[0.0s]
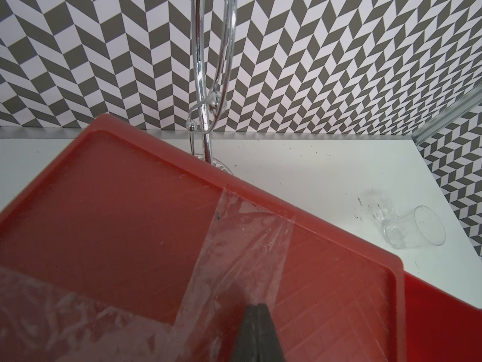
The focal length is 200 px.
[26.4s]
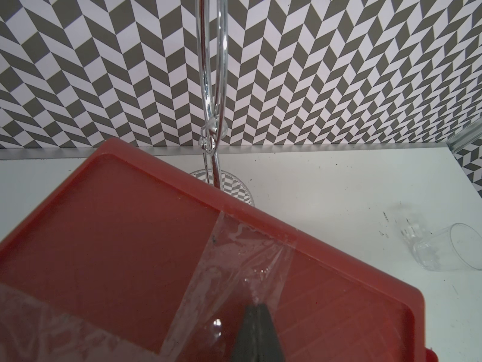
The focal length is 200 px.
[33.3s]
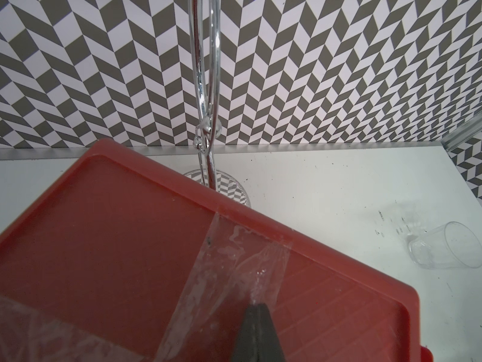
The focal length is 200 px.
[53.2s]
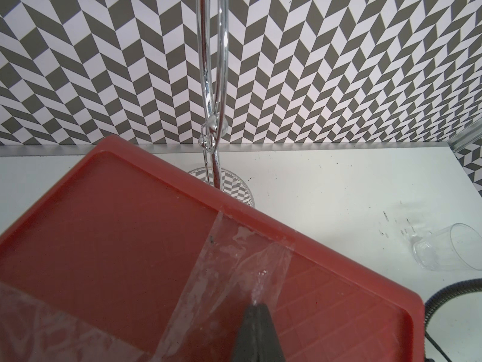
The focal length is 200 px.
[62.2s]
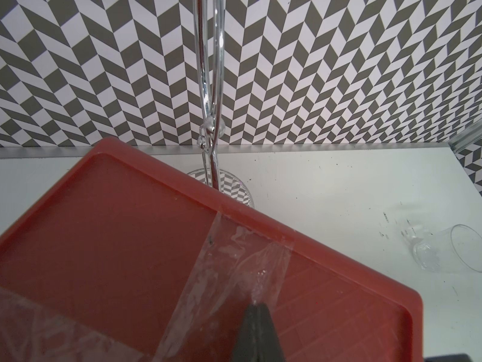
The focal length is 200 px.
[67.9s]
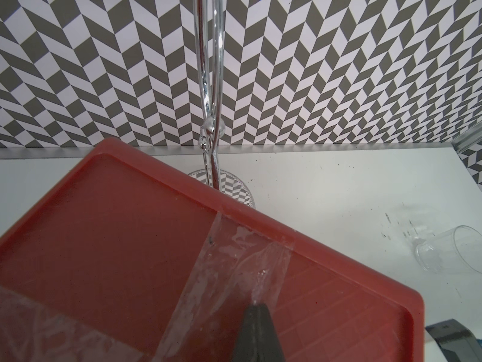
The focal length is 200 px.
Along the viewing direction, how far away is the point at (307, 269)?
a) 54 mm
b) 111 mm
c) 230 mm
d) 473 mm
b)
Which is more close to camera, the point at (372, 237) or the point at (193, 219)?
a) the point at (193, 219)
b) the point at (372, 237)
a)
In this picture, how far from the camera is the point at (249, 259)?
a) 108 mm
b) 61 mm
a)
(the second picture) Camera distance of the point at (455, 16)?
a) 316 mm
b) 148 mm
a)
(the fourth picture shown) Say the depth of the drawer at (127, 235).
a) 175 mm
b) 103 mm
b)
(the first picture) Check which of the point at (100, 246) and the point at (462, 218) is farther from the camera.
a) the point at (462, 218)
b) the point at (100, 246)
a)
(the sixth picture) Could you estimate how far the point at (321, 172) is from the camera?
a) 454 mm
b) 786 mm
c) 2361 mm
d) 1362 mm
a)
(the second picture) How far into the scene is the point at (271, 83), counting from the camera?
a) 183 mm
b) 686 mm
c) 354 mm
c)
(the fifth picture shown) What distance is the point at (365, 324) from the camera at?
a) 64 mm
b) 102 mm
b)
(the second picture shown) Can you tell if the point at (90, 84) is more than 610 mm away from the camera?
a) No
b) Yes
a)
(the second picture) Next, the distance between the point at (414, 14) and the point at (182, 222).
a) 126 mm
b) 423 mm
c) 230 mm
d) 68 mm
b)
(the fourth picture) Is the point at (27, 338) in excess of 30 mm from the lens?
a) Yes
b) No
a)
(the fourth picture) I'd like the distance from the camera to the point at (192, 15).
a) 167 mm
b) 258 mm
b)
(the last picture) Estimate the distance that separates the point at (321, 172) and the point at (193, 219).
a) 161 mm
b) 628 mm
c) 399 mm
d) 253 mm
c)
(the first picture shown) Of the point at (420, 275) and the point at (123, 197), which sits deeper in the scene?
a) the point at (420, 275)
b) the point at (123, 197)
a)
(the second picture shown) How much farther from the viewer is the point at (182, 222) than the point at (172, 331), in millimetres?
23 mm
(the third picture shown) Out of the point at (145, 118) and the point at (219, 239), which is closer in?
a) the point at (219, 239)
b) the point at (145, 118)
a)
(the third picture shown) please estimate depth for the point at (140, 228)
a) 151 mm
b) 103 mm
b)
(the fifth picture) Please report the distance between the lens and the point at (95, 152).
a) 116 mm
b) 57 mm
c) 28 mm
a)
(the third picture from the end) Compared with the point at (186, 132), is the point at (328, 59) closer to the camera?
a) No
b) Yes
b)
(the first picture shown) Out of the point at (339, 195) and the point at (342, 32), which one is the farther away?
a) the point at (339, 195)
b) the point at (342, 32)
a)
